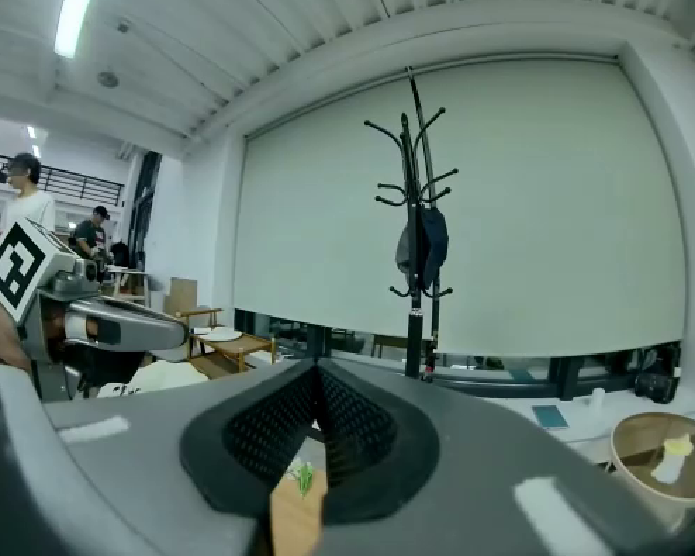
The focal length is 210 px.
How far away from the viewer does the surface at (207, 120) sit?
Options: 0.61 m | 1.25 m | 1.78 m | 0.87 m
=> 1.78 m
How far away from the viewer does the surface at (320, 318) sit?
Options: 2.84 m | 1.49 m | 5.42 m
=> 1.49 m
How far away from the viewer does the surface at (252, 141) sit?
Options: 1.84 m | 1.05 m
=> 1.84 m
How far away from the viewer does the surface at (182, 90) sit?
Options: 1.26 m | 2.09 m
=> 1.26 m
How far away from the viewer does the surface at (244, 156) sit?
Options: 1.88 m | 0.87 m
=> 1.88 m
